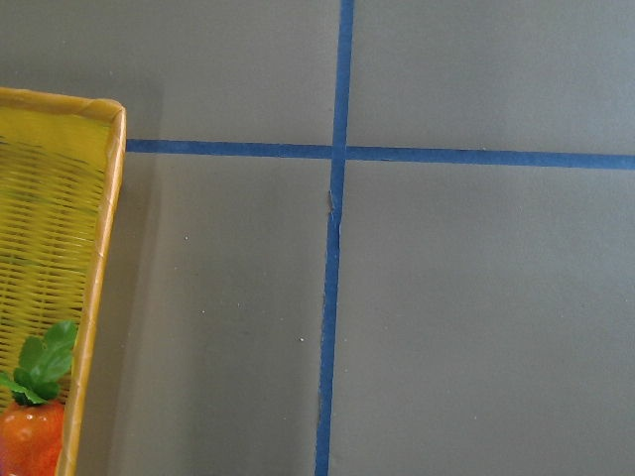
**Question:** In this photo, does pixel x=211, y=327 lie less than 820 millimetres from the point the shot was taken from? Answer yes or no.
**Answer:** Yes

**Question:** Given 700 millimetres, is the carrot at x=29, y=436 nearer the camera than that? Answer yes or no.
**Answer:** Yes

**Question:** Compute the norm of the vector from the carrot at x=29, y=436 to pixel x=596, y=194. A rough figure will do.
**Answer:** 434 millimetres

